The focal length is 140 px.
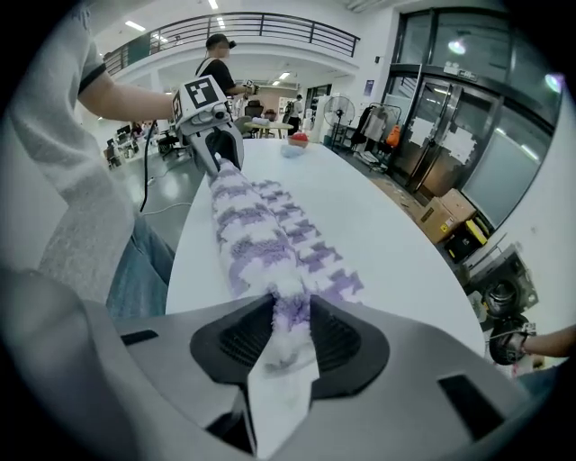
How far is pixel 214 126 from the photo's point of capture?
20.6 centimetres

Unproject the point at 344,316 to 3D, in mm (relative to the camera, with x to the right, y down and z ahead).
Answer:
(36, 52, 72)

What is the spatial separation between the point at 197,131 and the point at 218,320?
28.4cm

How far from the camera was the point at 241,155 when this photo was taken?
241mm

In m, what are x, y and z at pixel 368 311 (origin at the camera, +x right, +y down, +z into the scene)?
(0.053, 0.052, 0.073)

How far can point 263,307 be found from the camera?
9.3cm

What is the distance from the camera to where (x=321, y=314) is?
8.9 cm

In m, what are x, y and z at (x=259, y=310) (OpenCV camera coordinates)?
(-0.018, 0.056, 0.088)

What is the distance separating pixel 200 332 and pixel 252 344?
45 millimetres

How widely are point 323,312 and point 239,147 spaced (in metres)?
0.293

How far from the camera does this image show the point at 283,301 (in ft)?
0.350

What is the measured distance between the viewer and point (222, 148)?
25.4 centimetres

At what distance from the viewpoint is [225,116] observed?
207 mm

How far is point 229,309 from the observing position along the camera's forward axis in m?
0.077

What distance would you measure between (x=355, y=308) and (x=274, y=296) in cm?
6.3

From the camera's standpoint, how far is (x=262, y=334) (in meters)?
0.092
